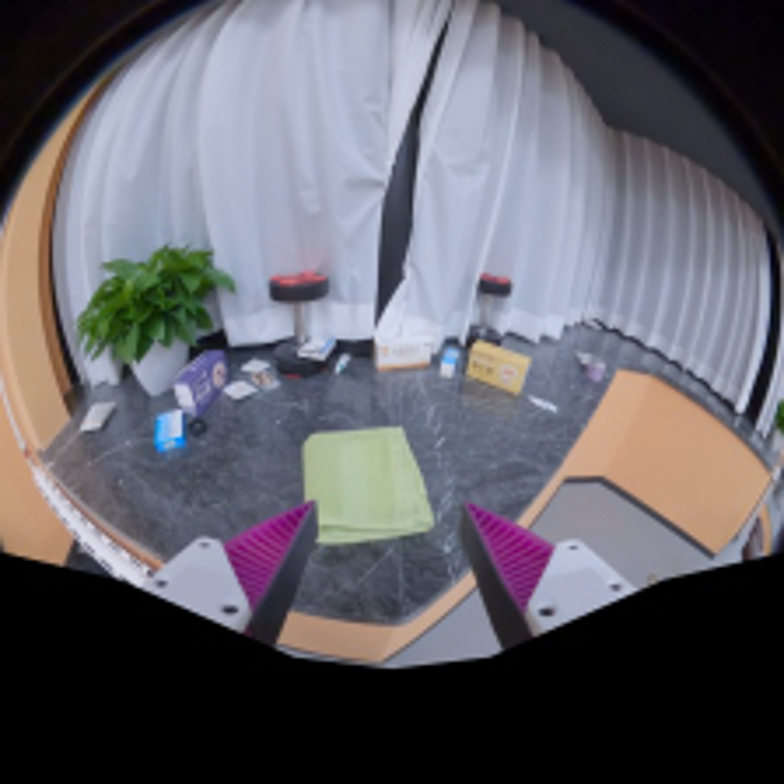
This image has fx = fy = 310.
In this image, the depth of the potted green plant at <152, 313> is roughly 20.3 inches.
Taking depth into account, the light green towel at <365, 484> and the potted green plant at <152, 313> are 23.7 inches apart.
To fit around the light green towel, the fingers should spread 7.7 inches.
